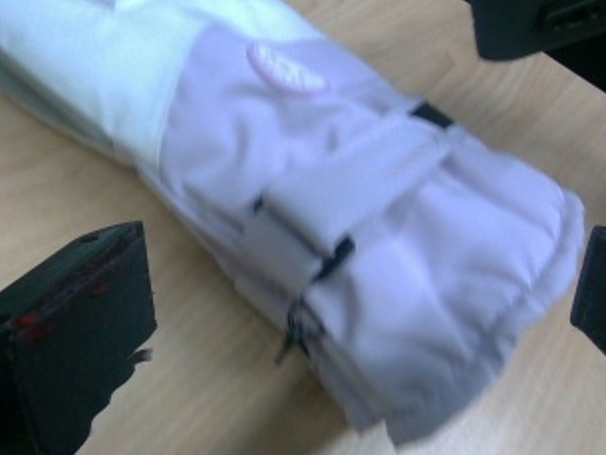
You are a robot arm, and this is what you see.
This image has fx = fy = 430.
Depth of the spot at x=517, y=370 from the viewer? Report lengths in cm. No need to be exact. Return JSON.
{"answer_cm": 19}
If I'm looking through this camera, how far away is the cuff located at x=418, y=275? Report lengths in cm. No need to be exact. Return JSON.
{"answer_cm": 12}
What's the 3D distance the cuff located at x=418, y=275 to the spot at x=440, y=46? Report lengths in cm. No need to be exact. Return JSON.
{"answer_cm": 26}
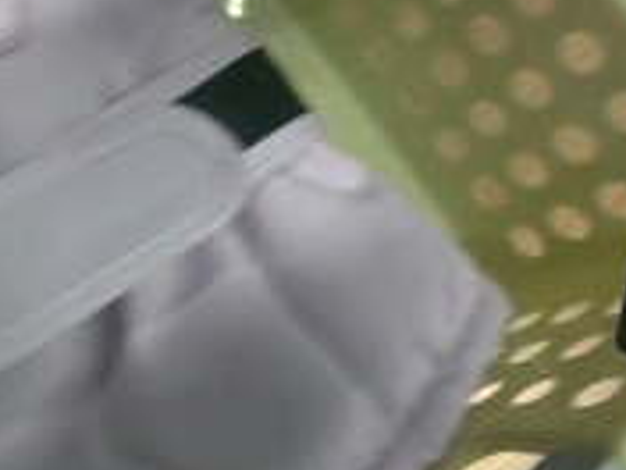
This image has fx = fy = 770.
Depth of the spot at x=449, y=400 from the viewer? Report lengths in cm. No need to be exact. Return JSON.
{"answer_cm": 14}
If I'm looking through this camera, how far away is the spot at x=542, y=44? Report lengths in cm. No need to be exact. Return JSON.
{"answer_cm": 17}
What's the 3D distance the padded cuff located at x=254, y=400 to the spot at x=574, y=154? Report lengths in cm. No need to be exact. Return JSON.
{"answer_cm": 10}
